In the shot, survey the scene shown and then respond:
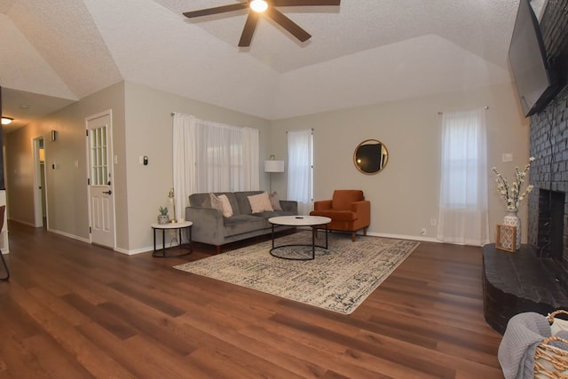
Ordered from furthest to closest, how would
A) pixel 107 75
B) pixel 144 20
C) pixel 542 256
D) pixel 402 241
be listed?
1. pixel 402 241
2. pixel 107 75
3. pixel 144 20
4. pixel 542 256

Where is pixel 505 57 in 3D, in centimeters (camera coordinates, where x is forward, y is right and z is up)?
(357, 282, 169)

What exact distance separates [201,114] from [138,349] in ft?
13.4

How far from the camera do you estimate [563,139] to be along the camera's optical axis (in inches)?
86.5

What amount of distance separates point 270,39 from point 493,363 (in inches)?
166

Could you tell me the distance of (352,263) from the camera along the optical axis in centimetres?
350

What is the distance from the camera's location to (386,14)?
331 cm

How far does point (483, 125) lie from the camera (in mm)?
4301

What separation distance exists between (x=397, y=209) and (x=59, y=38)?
567cm

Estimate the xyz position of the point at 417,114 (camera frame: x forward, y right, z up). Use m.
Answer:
(4.88, 2.33, 1.32)

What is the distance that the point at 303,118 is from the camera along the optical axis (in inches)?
244

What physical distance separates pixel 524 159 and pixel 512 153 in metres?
0.17

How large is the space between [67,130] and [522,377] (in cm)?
677

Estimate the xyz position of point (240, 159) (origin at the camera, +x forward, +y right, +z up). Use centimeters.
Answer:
(588, -90, 63)

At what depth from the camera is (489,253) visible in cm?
280

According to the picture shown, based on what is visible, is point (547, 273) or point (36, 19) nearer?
point (547, 273)

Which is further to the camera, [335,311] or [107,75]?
[107,75]

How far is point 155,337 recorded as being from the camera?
1.88m

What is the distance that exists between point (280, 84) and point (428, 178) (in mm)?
3315

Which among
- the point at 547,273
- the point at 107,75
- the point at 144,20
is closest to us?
the point at 547,273

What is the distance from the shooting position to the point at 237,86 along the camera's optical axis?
5156 millimetres

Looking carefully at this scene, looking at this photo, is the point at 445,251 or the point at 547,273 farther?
the point at 445,251

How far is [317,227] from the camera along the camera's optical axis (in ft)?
14.8
